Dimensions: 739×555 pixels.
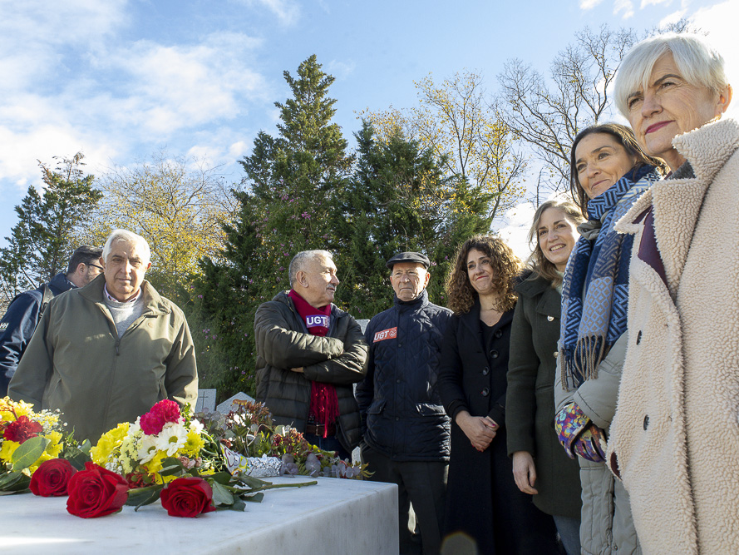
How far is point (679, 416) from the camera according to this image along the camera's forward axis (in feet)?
3.01

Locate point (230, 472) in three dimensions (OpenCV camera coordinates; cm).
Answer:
(-45, 63, 174)

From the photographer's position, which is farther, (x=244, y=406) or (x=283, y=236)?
(x=283, y=236)

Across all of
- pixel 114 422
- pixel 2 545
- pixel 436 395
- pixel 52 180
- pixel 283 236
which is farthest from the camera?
pixel 52 180

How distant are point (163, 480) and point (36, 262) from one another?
105ft

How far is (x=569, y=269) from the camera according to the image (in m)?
1.66

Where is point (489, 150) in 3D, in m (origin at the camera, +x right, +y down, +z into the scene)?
(3.83, -4.07, 16.95)

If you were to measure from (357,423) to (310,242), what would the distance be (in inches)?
461

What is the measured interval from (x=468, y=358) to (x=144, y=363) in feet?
6.01

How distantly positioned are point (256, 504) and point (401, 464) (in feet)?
6.43

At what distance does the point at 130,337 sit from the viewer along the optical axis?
3.09m

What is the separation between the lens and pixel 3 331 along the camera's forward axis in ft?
12.3

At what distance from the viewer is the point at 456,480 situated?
286 cm

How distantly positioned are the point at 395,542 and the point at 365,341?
1.84m

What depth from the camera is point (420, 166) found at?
14.2 meters

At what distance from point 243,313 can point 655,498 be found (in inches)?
610

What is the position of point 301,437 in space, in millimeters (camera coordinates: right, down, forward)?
(-297, 699, 2350)

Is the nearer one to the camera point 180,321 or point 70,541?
point 70,541

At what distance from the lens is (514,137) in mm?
16955

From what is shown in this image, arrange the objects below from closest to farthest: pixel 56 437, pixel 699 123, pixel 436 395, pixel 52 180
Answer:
pixel 699 123 < pixel 56 437 < pixel 436 395 < pixel 52 180

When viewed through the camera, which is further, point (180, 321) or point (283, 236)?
point (283, 236)

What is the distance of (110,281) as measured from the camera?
3206mm

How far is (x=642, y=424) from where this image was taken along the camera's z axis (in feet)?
3.43
